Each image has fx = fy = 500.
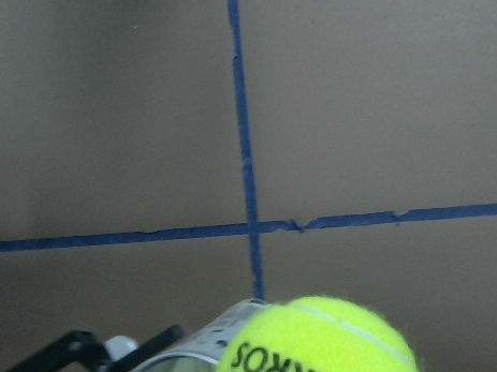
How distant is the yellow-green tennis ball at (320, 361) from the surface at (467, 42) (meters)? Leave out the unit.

0.376

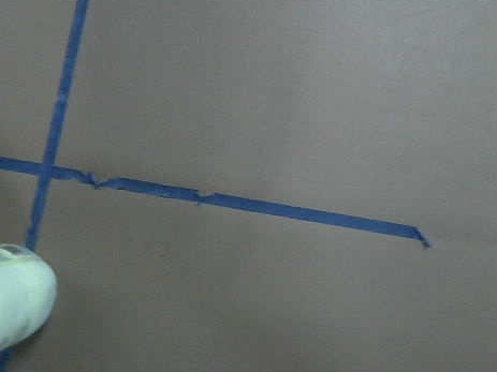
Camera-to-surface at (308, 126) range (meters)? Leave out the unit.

0.407

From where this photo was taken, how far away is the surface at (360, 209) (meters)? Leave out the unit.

0.401

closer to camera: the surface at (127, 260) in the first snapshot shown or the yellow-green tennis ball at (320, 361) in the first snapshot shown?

yellow-green tennis ball at (320, 361) in the first snapshot shown

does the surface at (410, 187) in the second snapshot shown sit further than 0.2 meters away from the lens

yes

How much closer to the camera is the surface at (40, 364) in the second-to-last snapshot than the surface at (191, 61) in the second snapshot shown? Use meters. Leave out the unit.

0.137

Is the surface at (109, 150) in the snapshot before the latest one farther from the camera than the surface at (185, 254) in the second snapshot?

yes

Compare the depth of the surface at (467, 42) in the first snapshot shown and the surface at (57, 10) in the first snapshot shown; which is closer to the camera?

surface at (467, 42) in the first snapshot shown

